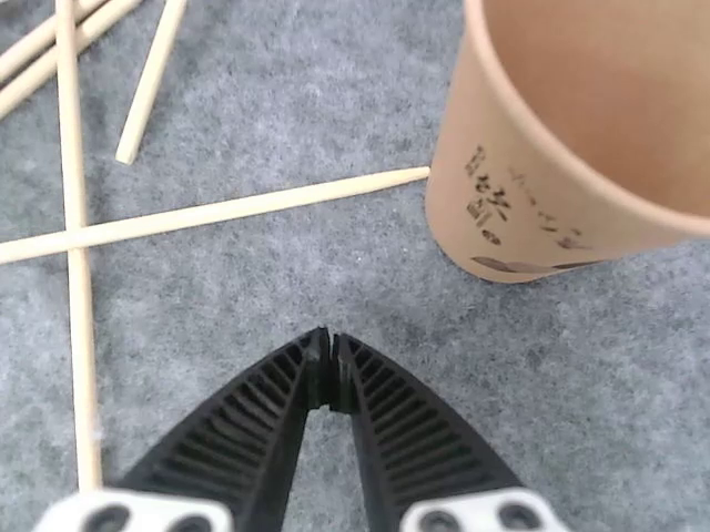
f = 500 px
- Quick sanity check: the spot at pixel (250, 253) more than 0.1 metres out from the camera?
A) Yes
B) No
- A)
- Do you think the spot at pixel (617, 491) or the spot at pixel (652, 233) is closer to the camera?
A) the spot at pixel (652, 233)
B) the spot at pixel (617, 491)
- A)
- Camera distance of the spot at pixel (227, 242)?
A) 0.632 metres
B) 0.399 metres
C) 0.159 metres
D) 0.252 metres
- C)
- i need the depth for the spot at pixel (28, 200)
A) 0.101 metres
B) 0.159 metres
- B)
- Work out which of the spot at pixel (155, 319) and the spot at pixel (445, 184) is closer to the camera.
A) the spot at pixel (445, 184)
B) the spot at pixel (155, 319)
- A)
